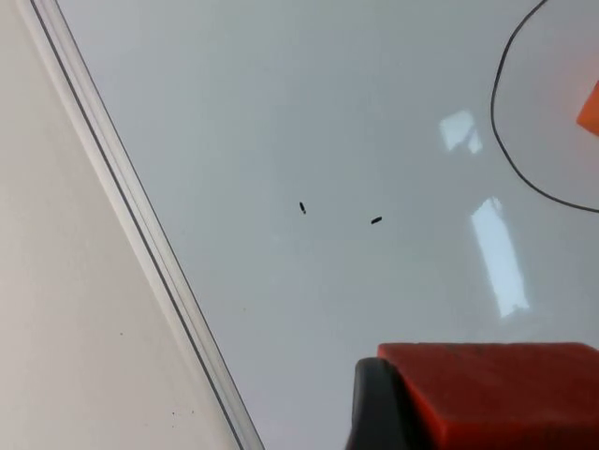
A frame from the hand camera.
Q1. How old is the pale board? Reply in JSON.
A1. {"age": null, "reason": "can't be told from the photo"}

Q2. What depth would a depth sensor at the camera report for the spot at x=415, y=63? Measure in centimeters. Answer in a sentence.
A2. It's about 29.3 centimeters away.

Q3. If you measured straight from the spot at x=415, y=63 to the red cube at x=505, y=394 with a ruler, what would you get? Measure in centimeters. Tell me briefly.
A3. Around 22.1 centimeters.

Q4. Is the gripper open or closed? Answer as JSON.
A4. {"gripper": "unclear", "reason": "not enough of the gripper is in view to tell"}

Q5. I want to know how far the spot at x=387, y=119 is from the camera. Measure in centimeters. Tell me briefly.
A5. 29.4 centimeters from the camera.

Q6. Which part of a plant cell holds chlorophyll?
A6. The chloroplasts

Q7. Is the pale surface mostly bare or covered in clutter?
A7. The pale surface is mostly bare.

Q8. What's the range from the camera to the red cube at x=505, y=394? Measure in centimeters. Tell me briefly.
A8. Roughly 10.6 centimeters.

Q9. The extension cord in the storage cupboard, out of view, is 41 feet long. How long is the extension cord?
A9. 41 feet

